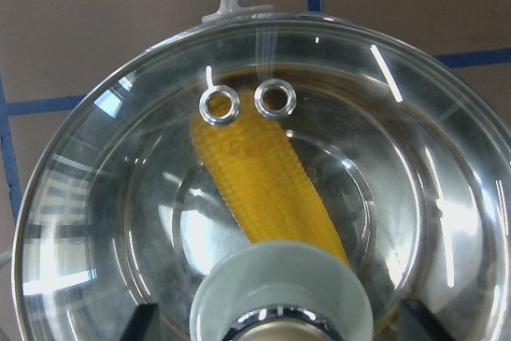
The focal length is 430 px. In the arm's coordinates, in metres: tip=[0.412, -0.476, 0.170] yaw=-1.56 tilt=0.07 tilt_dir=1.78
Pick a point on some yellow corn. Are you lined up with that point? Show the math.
Yellow corn: at (248, 156)
Spot straight below the gripper: (276, 313)
Offset right in the picture ≈ -0.014 m
Offset up in the picture ≈ 0.050 m
Picture right, in the arm's axes = (cos(yaw), sin(yaw)) = (cos(-1.56), sin(-1.56)) = (0.011, -1.000)
Picture up, in the arm's axes = (-sin(yaw), cos(yaw)) = (1.000, 0.011)
Move = offset right × picture right + offset up × picture up = -0.014 × (0.011, -1.000) + 0.050 × (1.000, 0.011) = (0.050, 0.015) m
New position = tip + move = (0.412, -0.476) + (0.050, 0.015) = (0.462, -0.461) m
Distance to move = √(0.050² + 0.015²) = 0.052 m
Lined up (within 0.02 m)? 0.052 ≥ 0.02, so no
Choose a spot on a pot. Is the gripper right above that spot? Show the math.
Pot: at (425, 182)
Spot straight below the gripper: (276, 313)
Offset right in the picture ≈ 0.088 m
Offset up in the picture ≈ 0.030 m
Picture right, in the arm's axes = (cos(yaw), sin(yaw)) = (cos(-1.56), sin(-1.56)) = (0.011, -1.000)
Picture up, in the arm's axes = (-sin(yaw), cos(yaw)) = (1.000, 0.011)
Move = offset right × picture right + offset up × picture up = 0.088 × (0.011, -1.000) + 0.030 × (1.000, 0.011) = (0.031, -0.088) m
New position = tip + move = (0.412, -0.476) + (0.031, -0.088) = (0.443, -0.564) m
Distance to move = √(0.031² + (-0.088)²) = 0.093 m
Lined up (within 0.02 m)? 0.093 ≥ 0.02, so no
